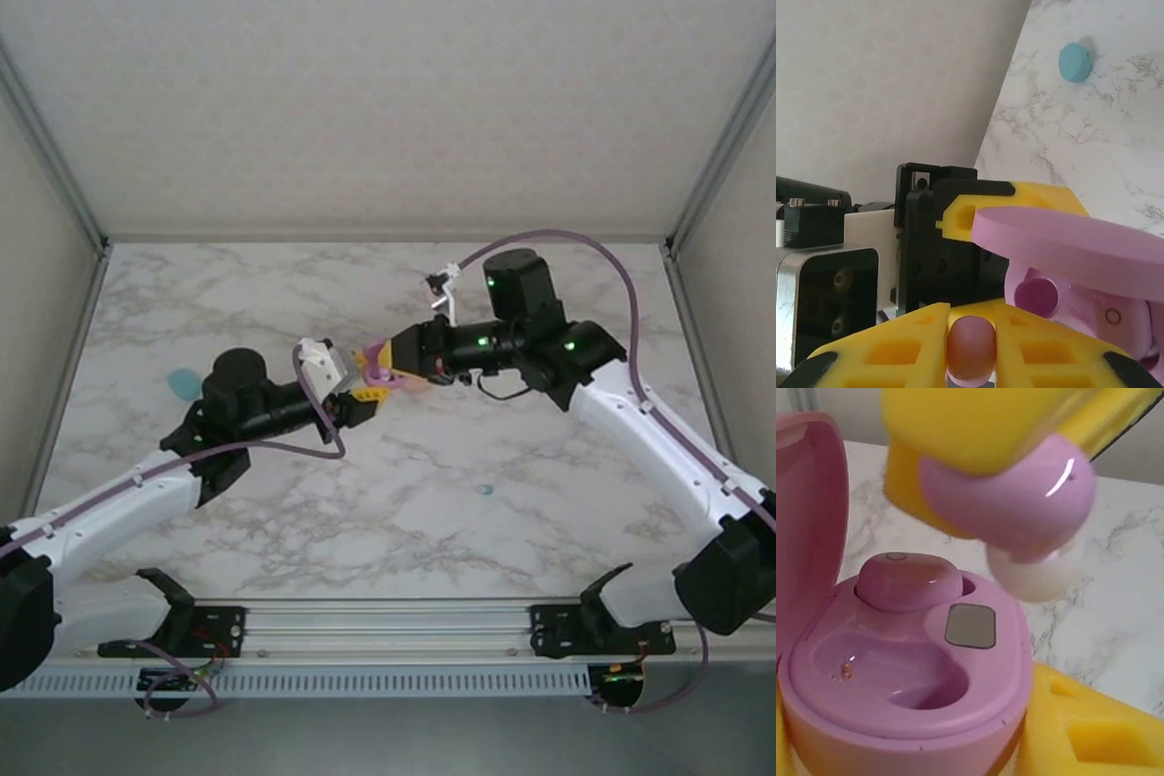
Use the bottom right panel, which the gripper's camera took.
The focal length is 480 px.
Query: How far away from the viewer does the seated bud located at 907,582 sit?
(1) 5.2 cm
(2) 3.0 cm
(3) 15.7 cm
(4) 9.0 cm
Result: 4
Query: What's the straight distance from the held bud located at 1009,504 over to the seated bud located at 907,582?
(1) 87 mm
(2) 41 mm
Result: 2
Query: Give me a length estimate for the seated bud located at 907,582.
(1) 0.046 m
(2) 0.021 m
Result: 2
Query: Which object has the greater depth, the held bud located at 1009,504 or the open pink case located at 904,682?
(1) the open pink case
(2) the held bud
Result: 1
